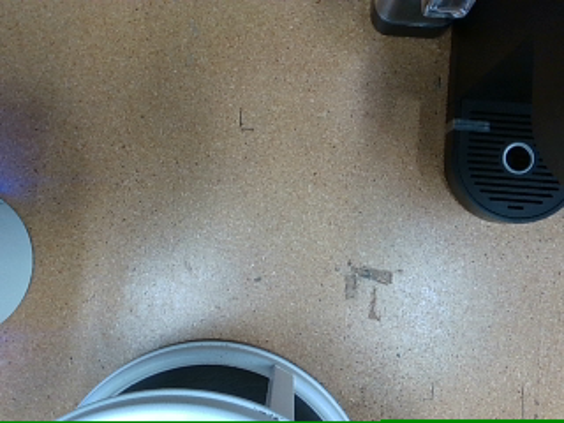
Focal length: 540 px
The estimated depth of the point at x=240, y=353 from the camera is 49 centimetres.
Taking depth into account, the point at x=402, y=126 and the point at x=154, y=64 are 25 centimetres apart.
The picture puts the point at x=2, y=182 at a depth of 52 centimetres.
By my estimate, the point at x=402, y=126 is 52 centimetres from the camera.
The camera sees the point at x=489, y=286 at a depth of 51 centimetres.
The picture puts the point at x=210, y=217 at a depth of 52 centimetres.
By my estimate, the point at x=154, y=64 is 53 centimetres from the camera.
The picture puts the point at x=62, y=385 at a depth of 51 centimetres.
